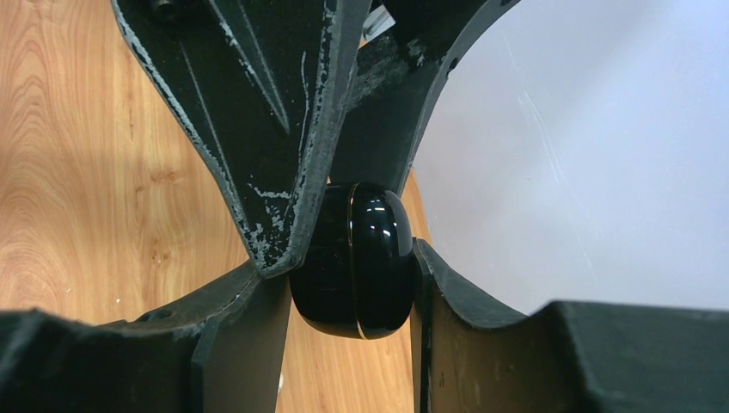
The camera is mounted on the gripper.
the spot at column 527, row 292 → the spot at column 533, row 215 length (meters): 0.109
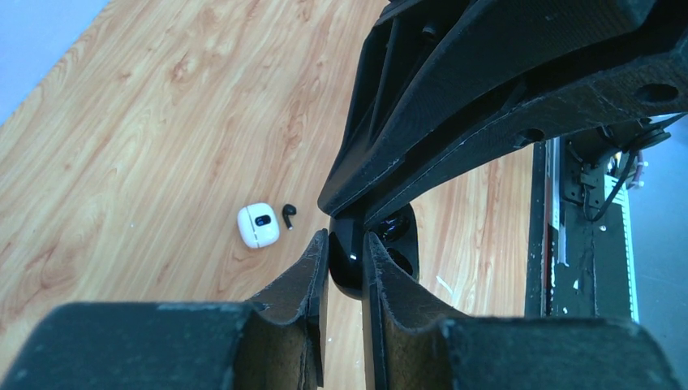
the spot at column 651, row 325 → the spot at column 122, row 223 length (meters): 0.705
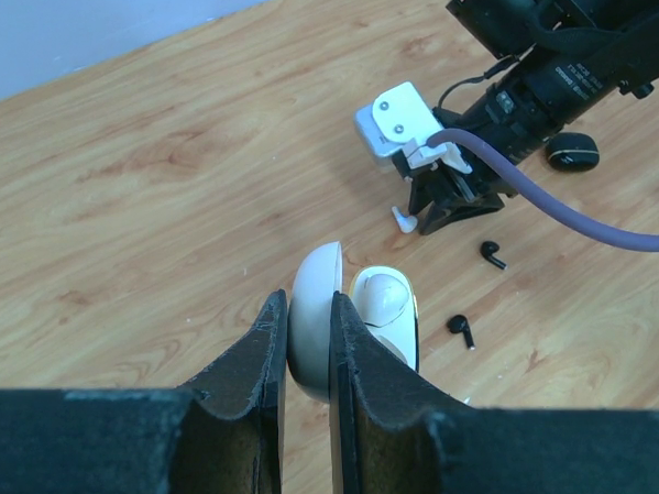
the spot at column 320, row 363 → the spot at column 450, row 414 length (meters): 0.095
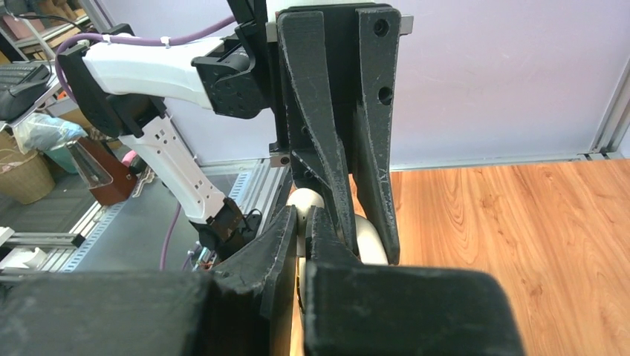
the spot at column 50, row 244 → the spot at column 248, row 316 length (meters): 1.060
